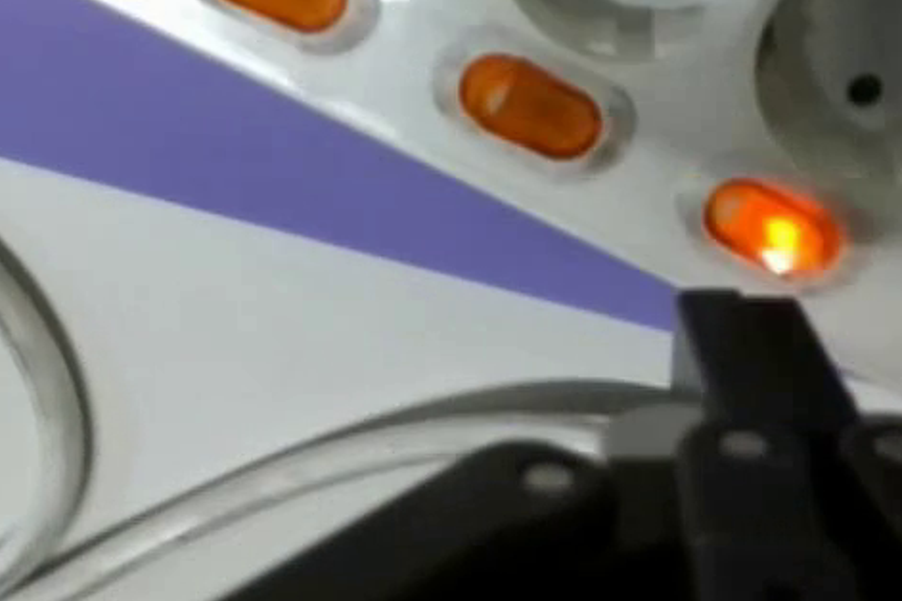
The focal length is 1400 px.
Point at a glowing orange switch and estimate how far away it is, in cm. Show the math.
Position in the image: (774, 226)
Edges: (706, 198), (844, 261)
Size in the image = sqrt((844 - 706)^2 + (261 - 198)^2) = 152 px
Physical size: about 2.3 cm
Distance = focal length * physical size / size in the image = 1400 * 2.3 / 152 = 21.2 cm
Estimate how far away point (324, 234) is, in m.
0.260
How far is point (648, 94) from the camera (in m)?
0.206
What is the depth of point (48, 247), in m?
0.265
